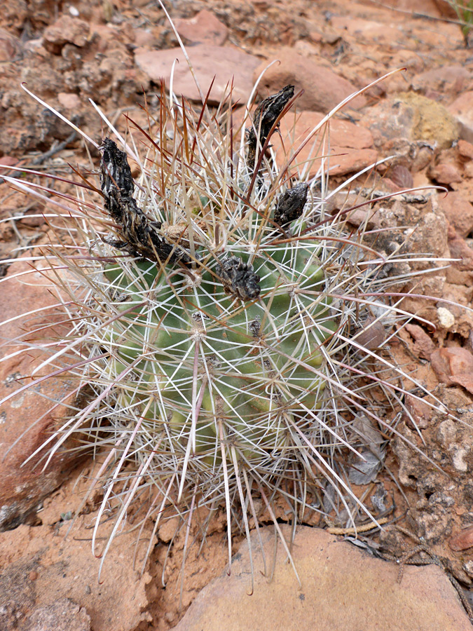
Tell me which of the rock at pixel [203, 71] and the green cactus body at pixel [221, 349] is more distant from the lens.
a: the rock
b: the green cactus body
a

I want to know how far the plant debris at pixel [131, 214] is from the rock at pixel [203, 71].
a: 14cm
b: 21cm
b

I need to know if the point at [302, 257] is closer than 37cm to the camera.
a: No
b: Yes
b

